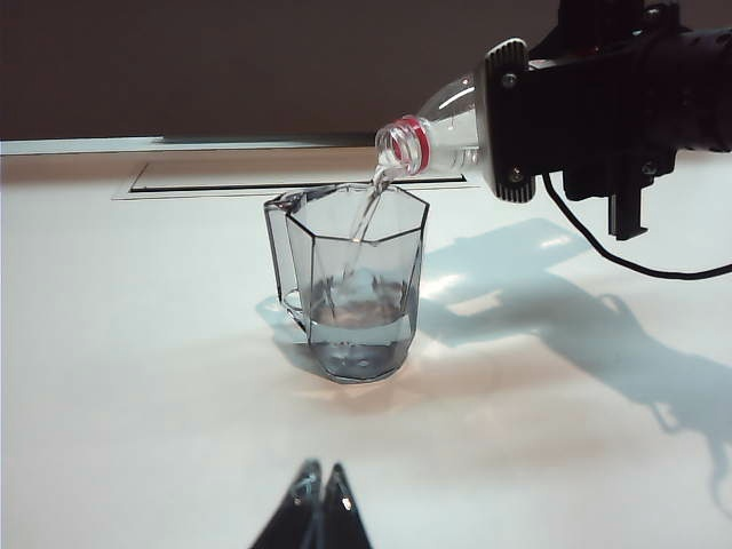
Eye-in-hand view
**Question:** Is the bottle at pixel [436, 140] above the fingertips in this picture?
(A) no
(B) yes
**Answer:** (B)

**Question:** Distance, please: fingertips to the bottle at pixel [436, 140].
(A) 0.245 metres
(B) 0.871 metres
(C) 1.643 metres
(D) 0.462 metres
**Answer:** (A)

